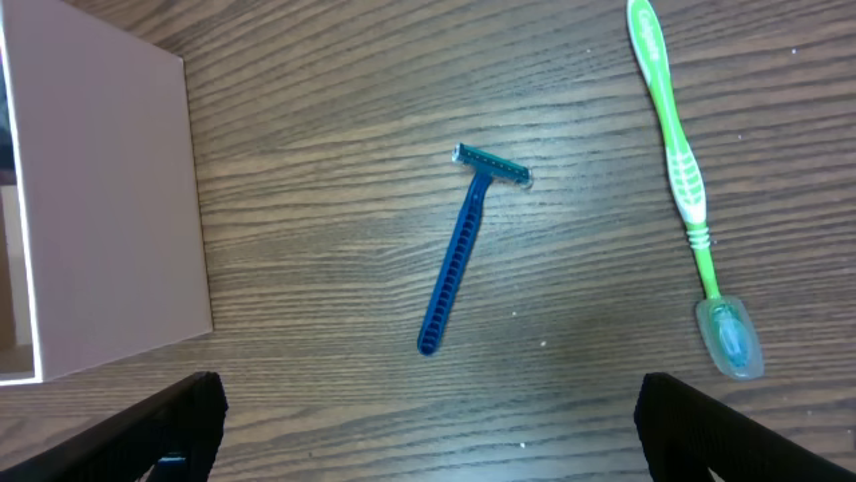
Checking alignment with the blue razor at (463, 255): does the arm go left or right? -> right
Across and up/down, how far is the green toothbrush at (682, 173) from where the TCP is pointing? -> 12.1 cm to the right; 1.5 cm up
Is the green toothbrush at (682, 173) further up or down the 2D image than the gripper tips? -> up
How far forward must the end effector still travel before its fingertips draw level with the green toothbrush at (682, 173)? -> 12.6 cm
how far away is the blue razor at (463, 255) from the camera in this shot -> 23.9 cm
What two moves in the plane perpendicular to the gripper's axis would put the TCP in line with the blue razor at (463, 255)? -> 2.1 cm to the right; 3.6 cm down
